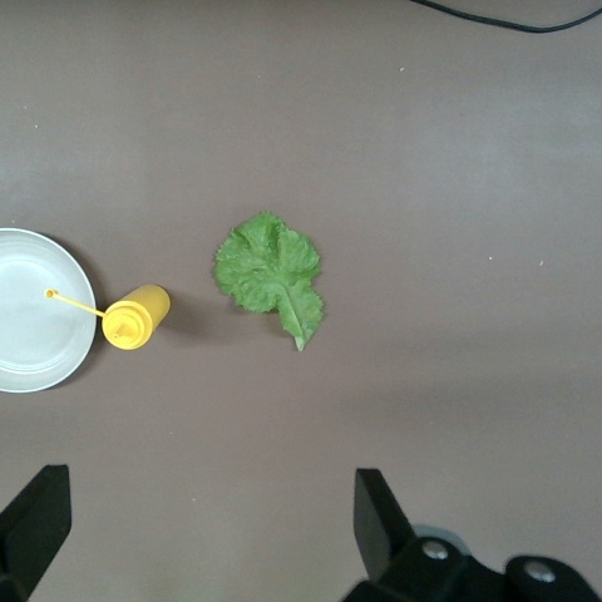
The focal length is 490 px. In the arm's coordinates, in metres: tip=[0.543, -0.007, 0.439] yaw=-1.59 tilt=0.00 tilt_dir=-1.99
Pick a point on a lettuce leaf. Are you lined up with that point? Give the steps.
Lettuce leaf: at (266, 262)
Spot straight below the gripper: (235, 309)
Error right in the image ≈ 0.039 m
Error up in the image ≈ 0.057 m
Image right, in the arm's axes = (cos(yaw), sin(yaw)) = (cos(-1.59), sin(-1.59)) = (-0.019, -1.000)
Image up, in the arm's axes = (-sin(yaw), cos(yaw)) = (1.000, -0.019)
Move = error right × image right + error up × image up = 0.039 × (-0.019, -1.000) + 0.057 × (1.000, -0.019) = (0.056, -0.040) m
Goal = tip + move = (0.543, -0.007) + (0.056, -0.040) = (0.599, -0.047) m
Length of the move = √(0.056² + (-0.040)²) = 0.069 m
Lined up (within 0.02 m)? 0.069 ≥ 0.02, so no
